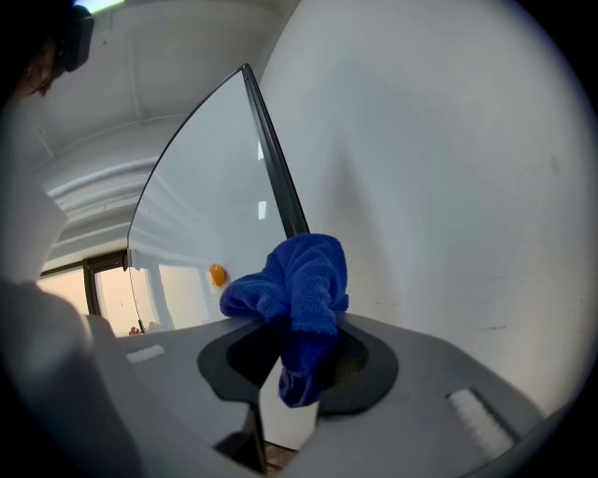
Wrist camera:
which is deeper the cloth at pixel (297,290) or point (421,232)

Point (421,232)

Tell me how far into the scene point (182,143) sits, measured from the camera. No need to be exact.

About 26 centimeters

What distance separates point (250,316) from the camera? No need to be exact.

About 8 centimeters

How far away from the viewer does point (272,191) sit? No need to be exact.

About 14 centimeters

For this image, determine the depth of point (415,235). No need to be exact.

About 25 centimeters

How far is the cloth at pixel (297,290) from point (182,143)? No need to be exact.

About 43 centimeters

